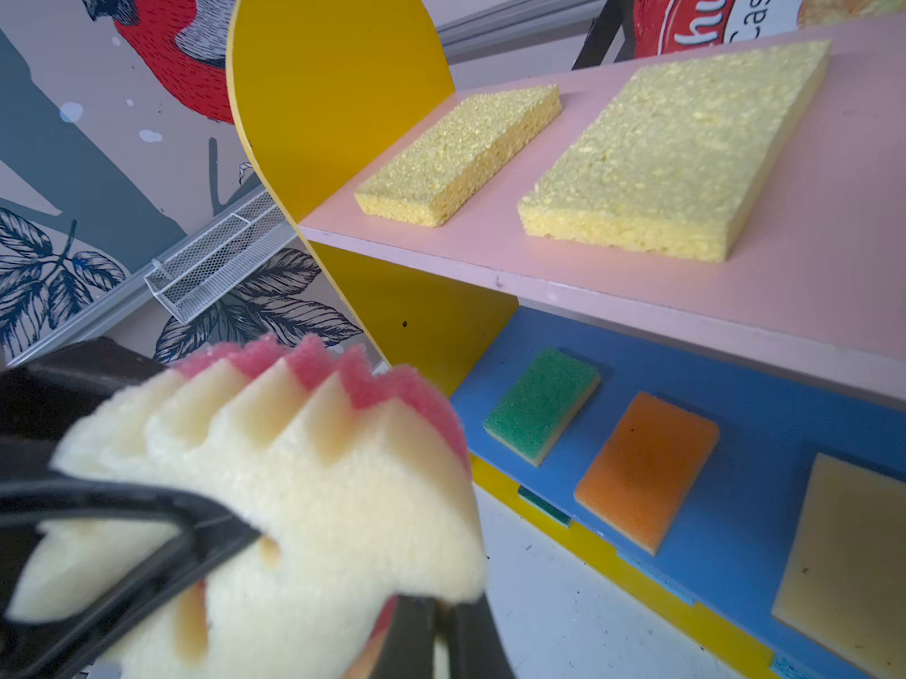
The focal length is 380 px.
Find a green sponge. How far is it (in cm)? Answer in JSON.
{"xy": [541, 402], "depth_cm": 39.9}
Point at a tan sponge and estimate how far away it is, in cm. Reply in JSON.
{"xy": [877, 564], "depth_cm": 23.4}
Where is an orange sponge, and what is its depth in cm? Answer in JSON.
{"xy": [648, 470], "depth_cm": 31.8}
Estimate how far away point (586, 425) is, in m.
0.385
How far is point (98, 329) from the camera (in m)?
0.506
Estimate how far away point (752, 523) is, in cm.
28.6
